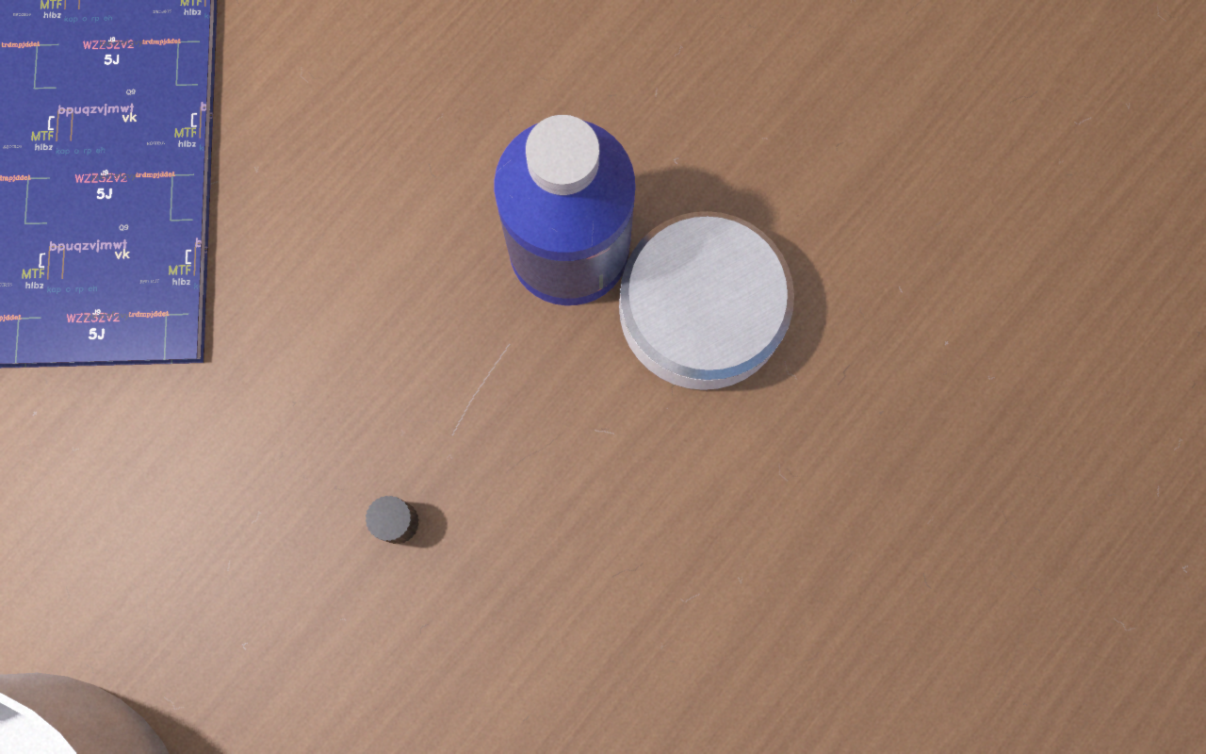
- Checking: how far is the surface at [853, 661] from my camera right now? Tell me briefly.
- The depth is 581 millimeters.
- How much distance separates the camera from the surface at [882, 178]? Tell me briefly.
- 628 millimeters or so.
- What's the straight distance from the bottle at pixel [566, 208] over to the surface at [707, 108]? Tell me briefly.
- Roughly 164 millimeters.
